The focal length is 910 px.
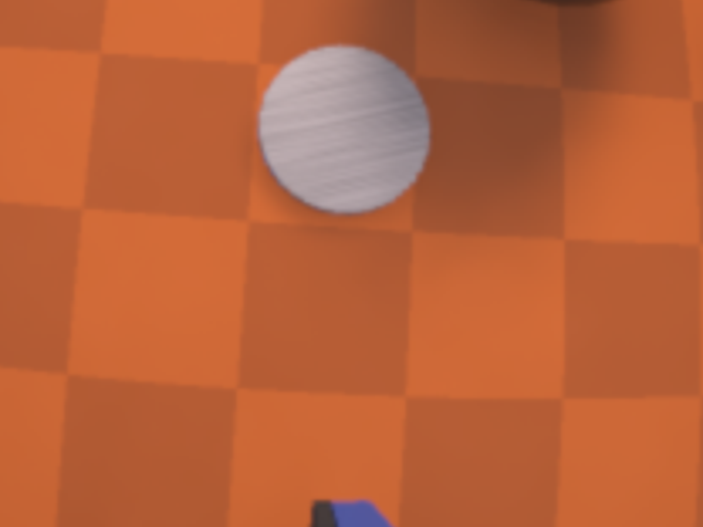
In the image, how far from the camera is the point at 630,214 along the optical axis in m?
0.125

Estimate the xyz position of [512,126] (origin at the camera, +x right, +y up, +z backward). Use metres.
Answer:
(0.022, 0.019, -0.124)

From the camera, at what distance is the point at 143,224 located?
0.115 m

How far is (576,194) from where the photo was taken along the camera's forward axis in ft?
0.406

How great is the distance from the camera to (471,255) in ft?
0.395

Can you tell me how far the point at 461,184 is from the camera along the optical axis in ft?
0.399

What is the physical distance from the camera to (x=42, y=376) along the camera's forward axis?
0.110 meters

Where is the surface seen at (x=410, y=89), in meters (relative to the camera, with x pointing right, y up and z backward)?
(0.008, 0.023, -0.120)

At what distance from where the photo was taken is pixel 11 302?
11.1 cm

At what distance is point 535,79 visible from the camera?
0.125 metres
